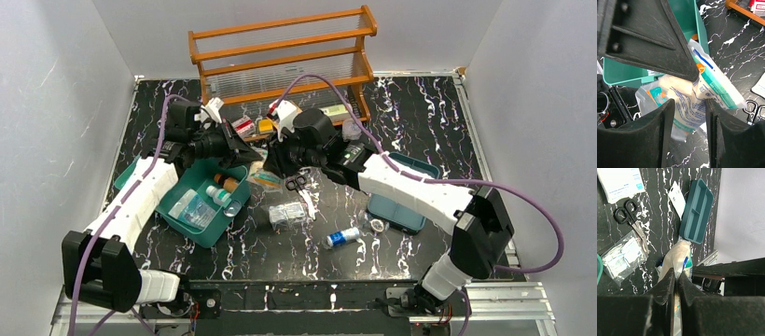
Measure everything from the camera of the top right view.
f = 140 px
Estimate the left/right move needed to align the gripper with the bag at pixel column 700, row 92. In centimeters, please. Estimate: 1 cm to the right.
